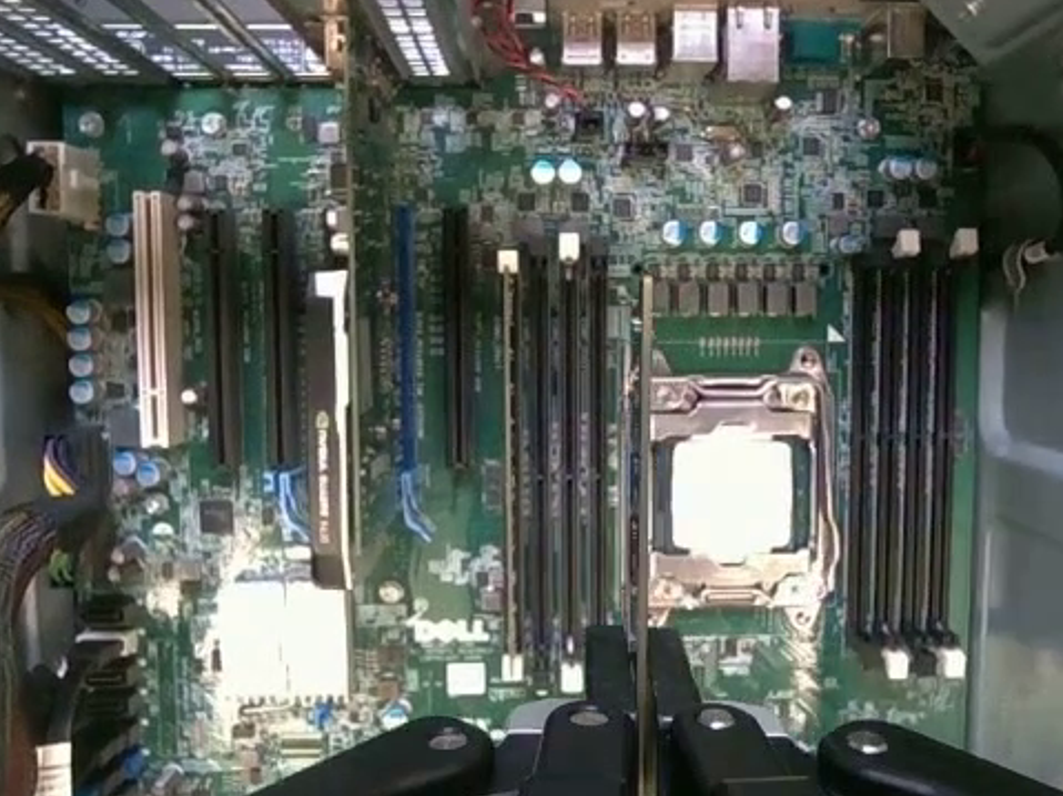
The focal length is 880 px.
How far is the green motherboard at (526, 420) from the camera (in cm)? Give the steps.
True size ≈ 30.6 cm
Edges: (113, 461), (975, 376)
Size in pixels = √((975 − 113)² + (461 − 376)²) = 866 px
Distance from the camera = focal length × true size / size in pixels = 880 × 30.6 / 866 = 31.1 cm
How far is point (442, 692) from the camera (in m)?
0.317
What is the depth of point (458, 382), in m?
0.304
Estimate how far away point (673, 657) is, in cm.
13.7
